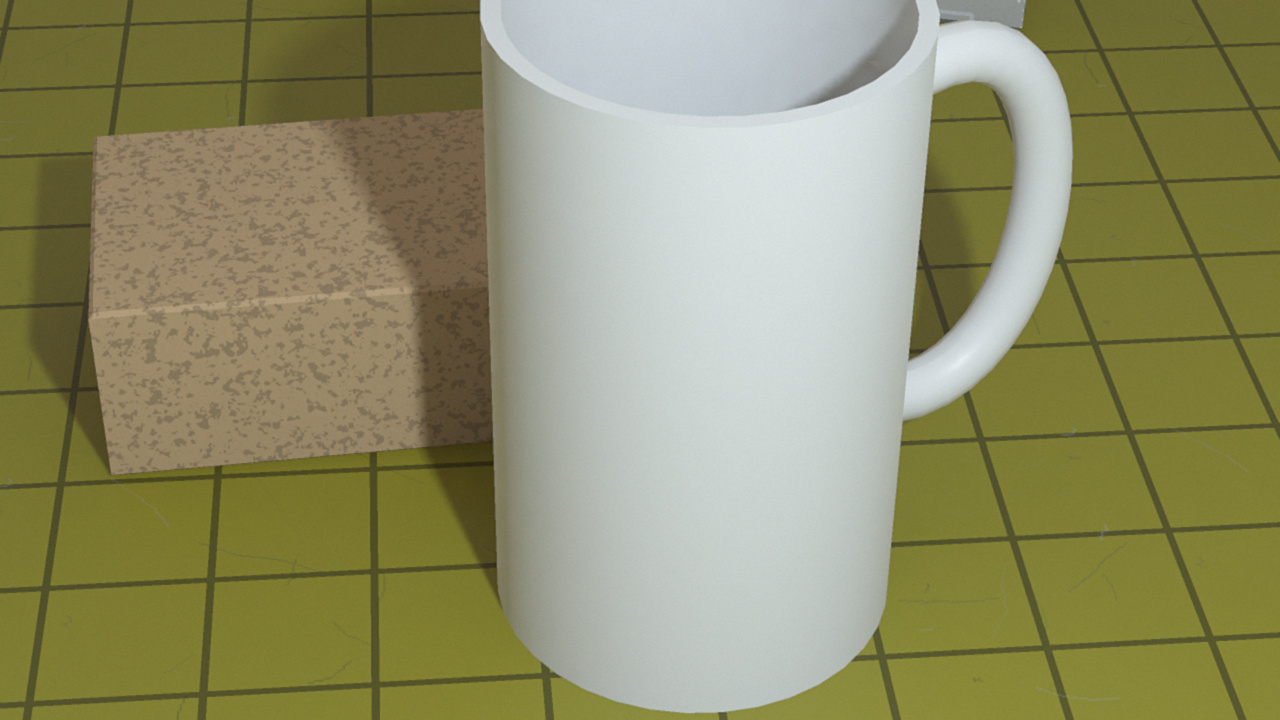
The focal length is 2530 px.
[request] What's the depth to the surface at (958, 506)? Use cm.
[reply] Roughly 45.7 cm
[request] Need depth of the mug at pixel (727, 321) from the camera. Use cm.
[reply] Roughly 36.7 cm
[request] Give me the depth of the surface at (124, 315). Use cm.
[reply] Roughly 44.0 cm
